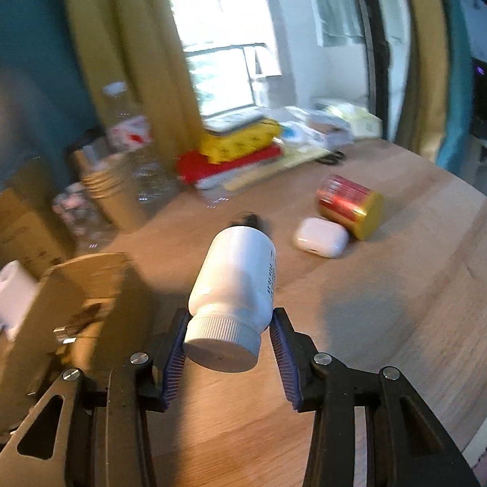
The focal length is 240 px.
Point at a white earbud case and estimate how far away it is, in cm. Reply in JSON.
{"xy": [322, 236], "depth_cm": 23.5}
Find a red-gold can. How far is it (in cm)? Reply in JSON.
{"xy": [349, 206], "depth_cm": 22.0}
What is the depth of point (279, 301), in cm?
21.6
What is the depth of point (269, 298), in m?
0.11
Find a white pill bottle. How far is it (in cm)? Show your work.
Location: (237, 285)
Edges: (191, 291), (273, 306)
Apparent size = sqrt((273 - 191)**2 + (306 - 291)**2) = 83 px
Physical size ~ 3.9 cm
Distance = focal length * physical size / apparent size = 240 * 3.9 / 83 = 11.3 cm
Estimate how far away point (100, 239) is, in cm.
33.3
